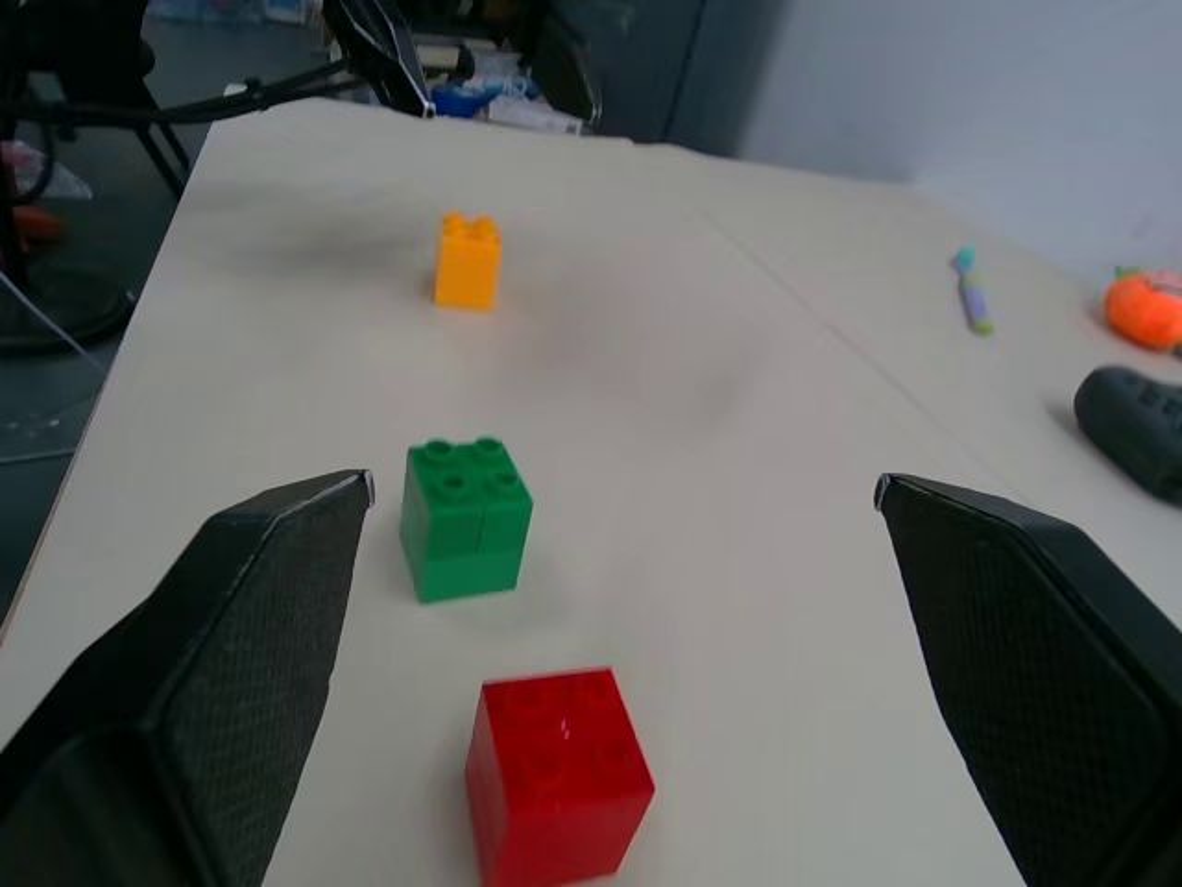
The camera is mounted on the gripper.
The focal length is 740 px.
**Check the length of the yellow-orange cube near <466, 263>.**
close to 4.6 cm

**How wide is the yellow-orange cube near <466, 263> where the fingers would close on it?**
Around 3.2 cm, I'd say.

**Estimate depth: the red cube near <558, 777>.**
14.9 cm from the camera.

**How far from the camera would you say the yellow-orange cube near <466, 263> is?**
36.7 cm or so.

